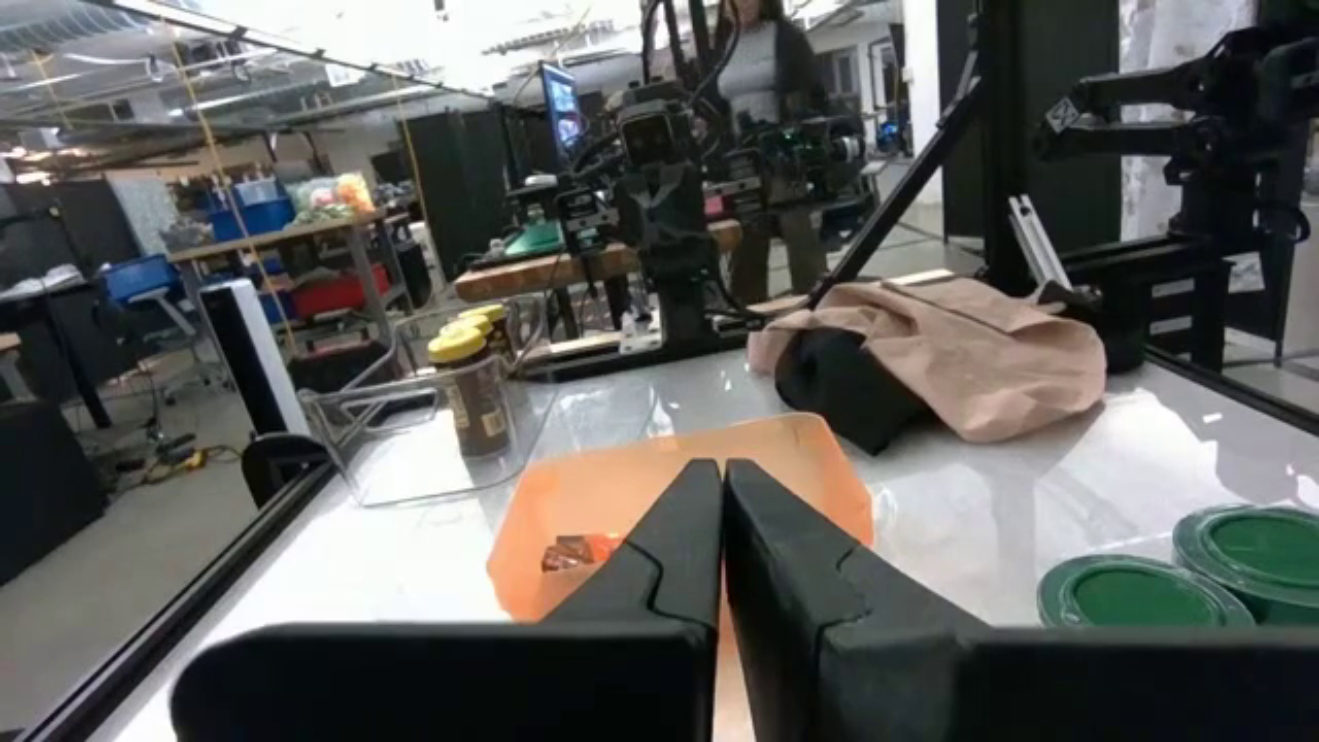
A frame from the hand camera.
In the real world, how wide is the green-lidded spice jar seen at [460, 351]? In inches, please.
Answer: 1.9
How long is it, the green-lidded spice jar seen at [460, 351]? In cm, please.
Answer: 11.8
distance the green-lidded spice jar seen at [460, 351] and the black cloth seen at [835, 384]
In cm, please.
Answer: 31.4
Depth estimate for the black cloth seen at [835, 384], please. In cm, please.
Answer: 51.8
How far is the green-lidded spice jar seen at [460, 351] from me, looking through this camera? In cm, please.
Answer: 57.4
